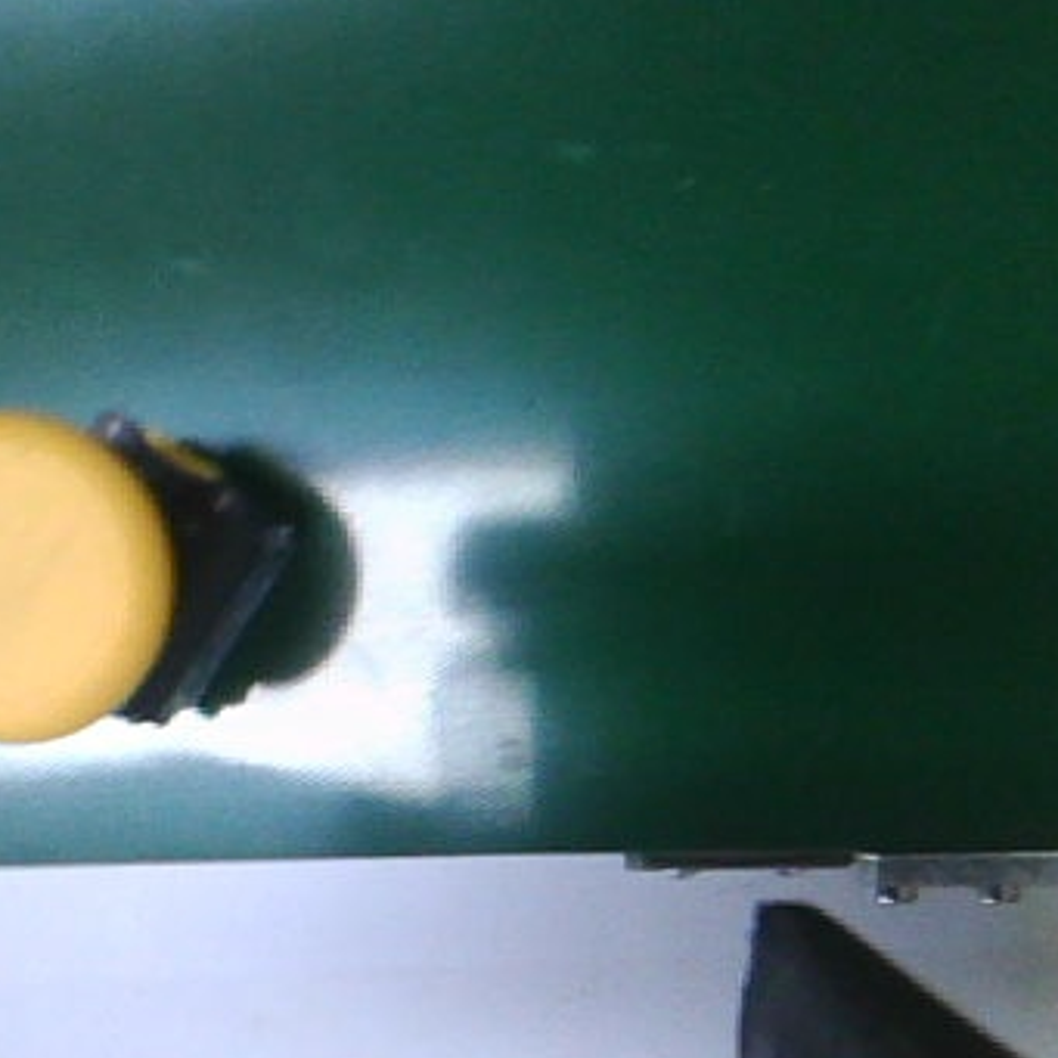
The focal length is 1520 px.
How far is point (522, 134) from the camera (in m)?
0.23
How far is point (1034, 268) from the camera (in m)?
0.22
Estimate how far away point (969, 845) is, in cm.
22.3
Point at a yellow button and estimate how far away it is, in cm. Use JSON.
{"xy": [7, 566], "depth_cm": 17.6}
